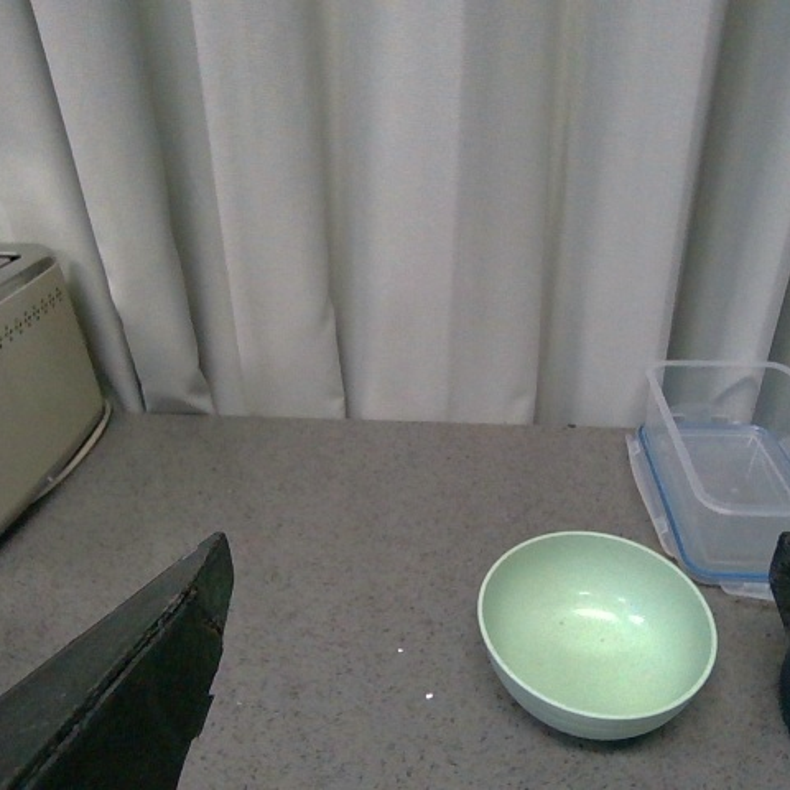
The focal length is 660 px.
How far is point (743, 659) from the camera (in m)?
0.418
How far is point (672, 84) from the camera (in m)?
0.500
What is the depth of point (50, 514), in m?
0.549
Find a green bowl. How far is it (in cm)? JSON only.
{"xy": [596, 629], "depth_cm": 42.9}
